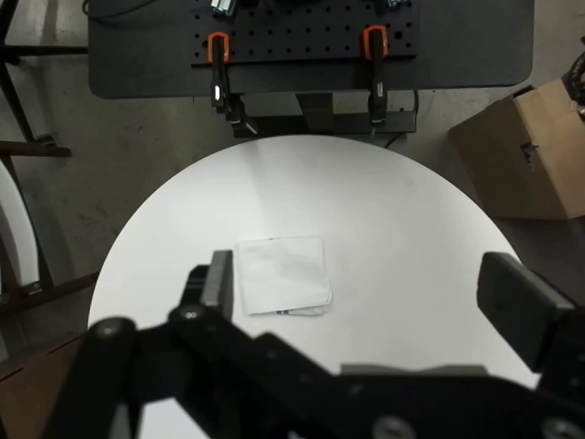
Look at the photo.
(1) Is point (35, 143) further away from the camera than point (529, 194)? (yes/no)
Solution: yes
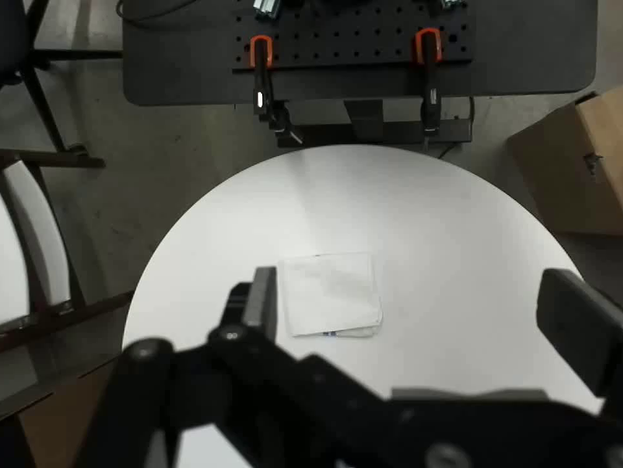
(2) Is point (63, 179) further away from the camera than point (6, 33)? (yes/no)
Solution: yes
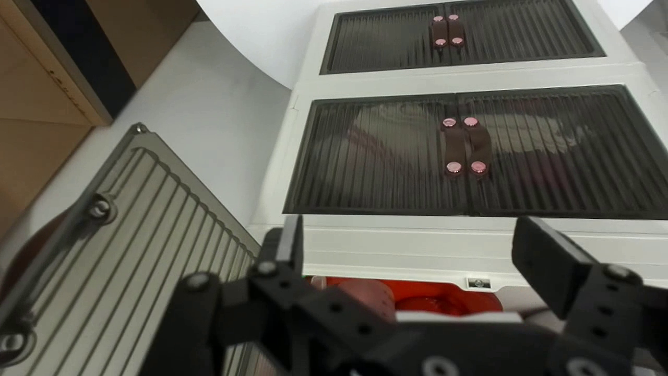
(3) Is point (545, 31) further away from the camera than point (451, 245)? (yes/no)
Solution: yes
